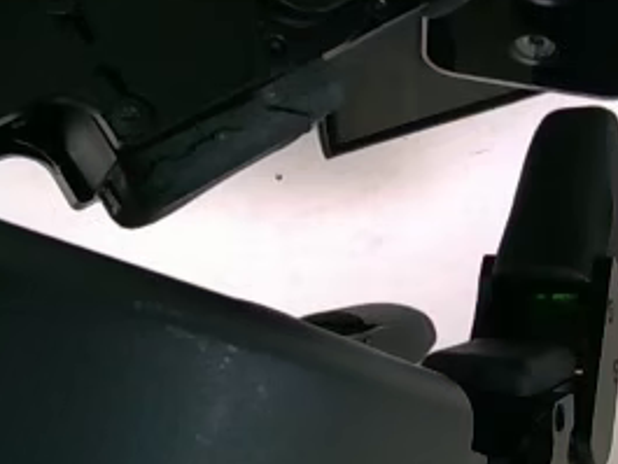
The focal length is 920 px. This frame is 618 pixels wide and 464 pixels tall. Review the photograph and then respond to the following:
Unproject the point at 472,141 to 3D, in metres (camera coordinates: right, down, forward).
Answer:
(0.054, -0.030, 0.296)

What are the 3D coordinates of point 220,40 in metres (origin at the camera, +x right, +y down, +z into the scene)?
(-0.008, -0.018, 0.087)

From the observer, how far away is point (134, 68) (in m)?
0.084

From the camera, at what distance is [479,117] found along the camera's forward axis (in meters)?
0.283

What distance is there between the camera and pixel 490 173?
0.323m

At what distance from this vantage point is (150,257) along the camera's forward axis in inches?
12.08

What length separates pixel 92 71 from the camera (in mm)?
82

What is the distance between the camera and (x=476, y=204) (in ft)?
1.130

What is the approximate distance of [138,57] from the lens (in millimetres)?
84

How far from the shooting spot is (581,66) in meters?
0.144

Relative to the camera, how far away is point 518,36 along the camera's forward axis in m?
0.147

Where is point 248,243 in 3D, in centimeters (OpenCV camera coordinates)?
(-2.0, 0.3, 31.7)
